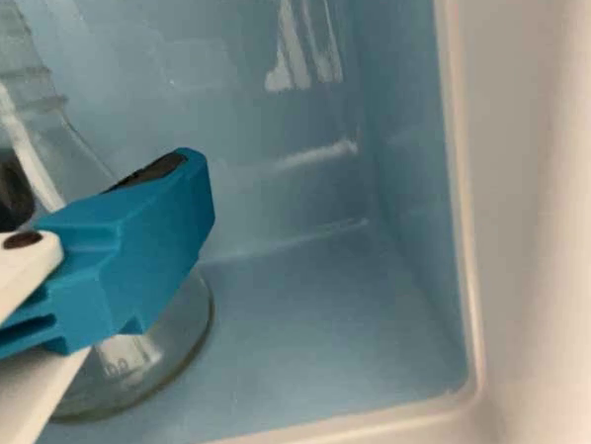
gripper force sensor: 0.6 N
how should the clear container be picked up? gently, since it looks breakable
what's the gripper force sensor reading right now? the gripper force sensor reads 0.6 N.
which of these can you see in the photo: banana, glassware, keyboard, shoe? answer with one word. glassware
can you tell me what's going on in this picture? a teal and white gripper is next to a clear glass vessel inside a shiny blue-walled compartment with a pale rim.
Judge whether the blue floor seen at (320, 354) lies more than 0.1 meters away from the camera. yes
